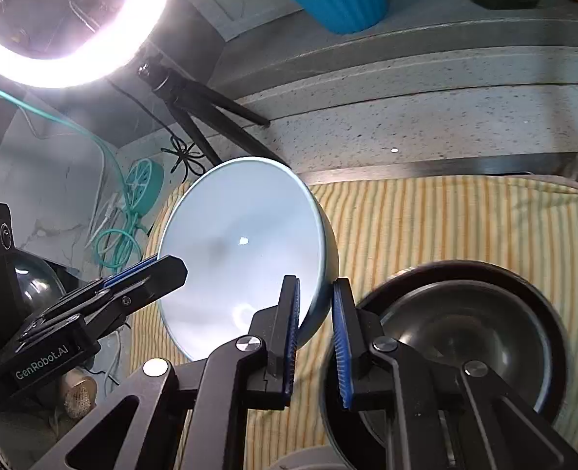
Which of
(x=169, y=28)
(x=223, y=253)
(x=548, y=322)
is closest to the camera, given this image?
(x=548, y=322)

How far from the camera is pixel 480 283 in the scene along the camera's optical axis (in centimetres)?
13.1

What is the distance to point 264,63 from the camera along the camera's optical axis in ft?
1.094

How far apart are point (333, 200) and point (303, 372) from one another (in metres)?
0.163

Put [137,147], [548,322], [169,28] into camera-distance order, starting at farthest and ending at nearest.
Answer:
[137,147] > [169,28] > [548,322]

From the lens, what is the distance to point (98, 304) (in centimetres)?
12.2

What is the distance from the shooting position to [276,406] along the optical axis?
0.070 meters

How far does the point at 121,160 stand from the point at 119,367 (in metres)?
0.452

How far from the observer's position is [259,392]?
0.226 ft

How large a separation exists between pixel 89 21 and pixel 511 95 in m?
0.431

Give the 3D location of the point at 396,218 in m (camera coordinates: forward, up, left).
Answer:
(0.244, 0.013, -0.092)

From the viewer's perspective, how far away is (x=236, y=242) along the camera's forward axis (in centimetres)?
17.9

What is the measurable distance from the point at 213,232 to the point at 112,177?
0.566 m

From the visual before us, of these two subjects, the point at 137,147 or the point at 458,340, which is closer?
the point at 458,340

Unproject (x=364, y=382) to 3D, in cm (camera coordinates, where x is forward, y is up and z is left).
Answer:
(7.1, -4.0, -1.9)

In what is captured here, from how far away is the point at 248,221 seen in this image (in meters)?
0.173

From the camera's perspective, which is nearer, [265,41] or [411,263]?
[411,263]

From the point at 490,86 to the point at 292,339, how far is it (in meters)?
0.342

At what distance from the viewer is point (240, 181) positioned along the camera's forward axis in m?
0.162

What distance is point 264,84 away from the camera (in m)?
0.358

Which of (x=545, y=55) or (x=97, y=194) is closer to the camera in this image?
(x=545, y=55)

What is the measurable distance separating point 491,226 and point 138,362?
460mm

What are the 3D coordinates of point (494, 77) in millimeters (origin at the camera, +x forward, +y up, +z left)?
(237, 169, -224)
